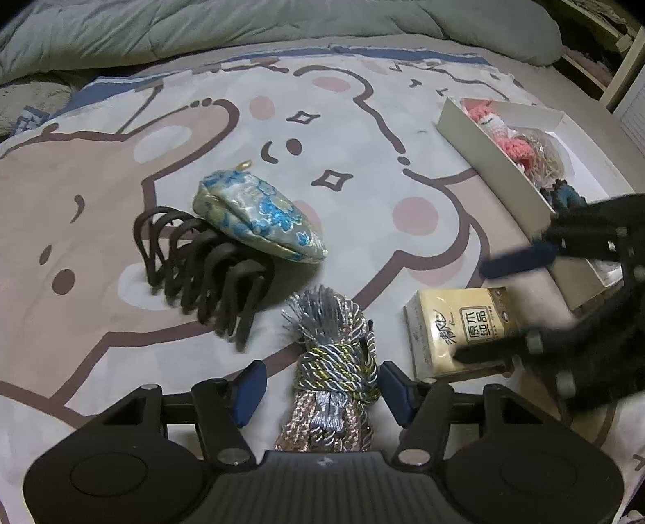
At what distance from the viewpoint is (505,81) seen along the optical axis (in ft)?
1.538

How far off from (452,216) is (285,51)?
0.392m

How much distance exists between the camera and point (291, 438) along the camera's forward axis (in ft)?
0.432

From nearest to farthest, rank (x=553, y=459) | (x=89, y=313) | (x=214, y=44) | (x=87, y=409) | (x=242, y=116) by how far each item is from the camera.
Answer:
1. (x=553, y=459)
2. (x=87, y=409)
3. (x=89, y=313)
4. (x=242, y=116)
5. (x=214, y=44)

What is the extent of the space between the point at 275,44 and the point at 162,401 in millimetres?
593

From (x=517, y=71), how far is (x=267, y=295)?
91.7cm

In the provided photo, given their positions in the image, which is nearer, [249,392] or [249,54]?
[249,392]

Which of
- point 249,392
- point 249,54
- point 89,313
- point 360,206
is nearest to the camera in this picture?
point 249,392

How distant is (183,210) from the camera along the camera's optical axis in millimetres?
231

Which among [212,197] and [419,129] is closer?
[212,197]

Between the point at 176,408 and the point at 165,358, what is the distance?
98 millimetres

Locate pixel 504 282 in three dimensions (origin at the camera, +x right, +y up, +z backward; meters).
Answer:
(0.150, -0.013, -0.221)

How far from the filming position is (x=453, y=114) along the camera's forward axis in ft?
0.989

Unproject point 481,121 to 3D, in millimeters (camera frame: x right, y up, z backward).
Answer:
(183, 171, -296)

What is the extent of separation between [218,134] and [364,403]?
27.6 centimetres

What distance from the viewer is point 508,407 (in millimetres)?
75

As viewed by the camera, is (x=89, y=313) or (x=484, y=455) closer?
(x=484, y=455)

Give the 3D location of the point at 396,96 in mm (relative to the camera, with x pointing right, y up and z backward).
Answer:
(97, 225, -358)

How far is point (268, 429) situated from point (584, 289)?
0.281 meters

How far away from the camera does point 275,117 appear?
0.976 feet

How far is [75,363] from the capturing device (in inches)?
6.00

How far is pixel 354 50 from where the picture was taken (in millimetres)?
451

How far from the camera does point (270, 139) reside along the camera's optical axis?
27.8 centimetres
